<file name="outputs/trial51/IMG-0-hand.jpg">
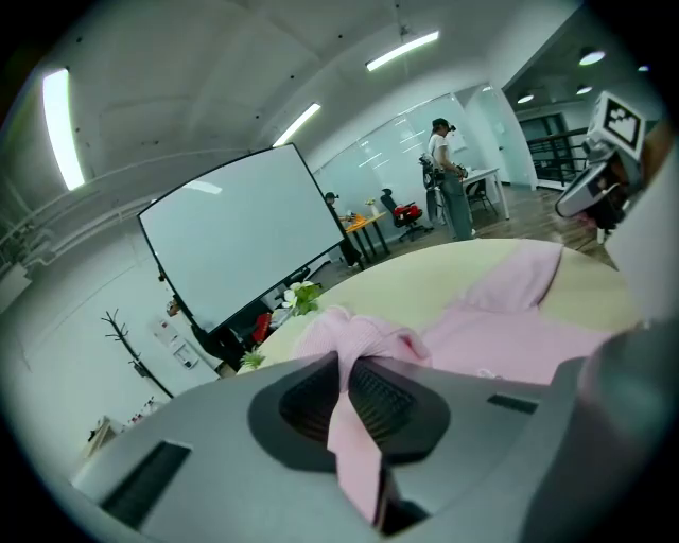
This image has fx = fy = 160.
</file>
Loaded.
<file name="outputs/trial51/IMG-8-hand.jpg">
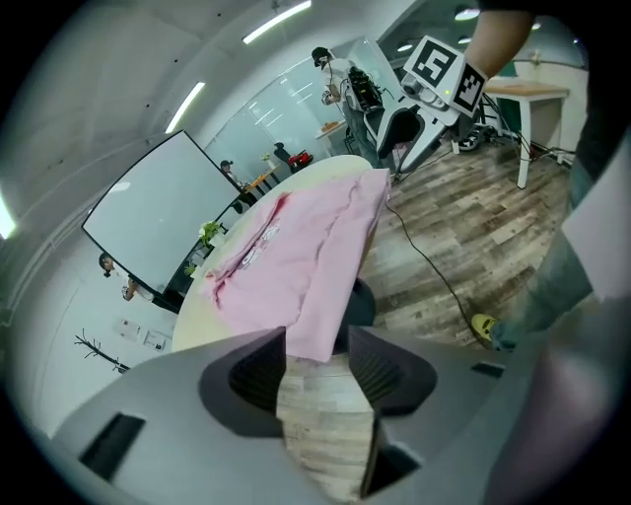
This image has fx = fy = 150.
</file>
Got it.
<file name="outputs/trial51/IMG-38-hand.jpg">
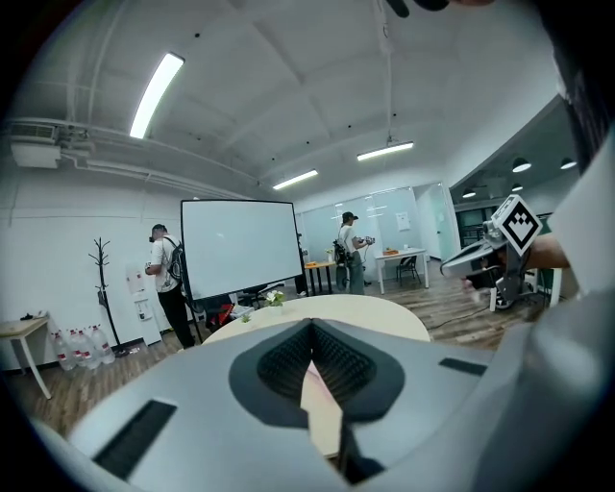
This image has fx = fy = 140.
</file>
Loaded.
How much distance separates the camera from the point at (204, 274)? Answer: 1078 mm
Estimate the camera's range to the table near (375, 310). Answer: 653 mm
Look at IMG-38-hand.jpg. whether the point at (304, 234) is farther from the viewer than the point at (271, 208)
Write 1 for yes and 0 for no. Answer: 1
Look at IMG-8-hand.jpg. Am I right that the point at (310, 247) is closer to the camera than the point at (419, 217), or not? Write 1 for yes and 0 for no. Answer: 1
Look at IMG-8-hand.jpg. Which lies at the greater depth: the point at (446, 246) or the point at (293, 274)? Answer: the point at (446, 246)
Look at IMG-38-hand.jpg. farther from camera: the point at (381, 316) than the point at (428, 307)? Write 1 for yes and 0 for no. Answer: 0
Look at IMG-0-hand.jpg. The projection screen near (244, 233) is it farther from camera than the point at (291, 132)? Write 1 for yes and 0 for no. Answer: 0
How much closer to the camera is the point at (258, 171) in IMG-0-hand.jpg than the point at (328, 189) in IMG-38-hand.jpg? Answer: 3309 mm
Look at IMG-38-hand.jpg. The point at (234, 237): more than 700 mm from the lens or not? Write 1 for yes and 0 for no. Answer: 1
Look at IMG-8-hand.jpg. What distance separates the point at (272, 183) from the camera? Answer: 3473 mm
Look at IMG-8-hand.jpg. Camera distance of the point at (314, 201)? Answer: 315 mm
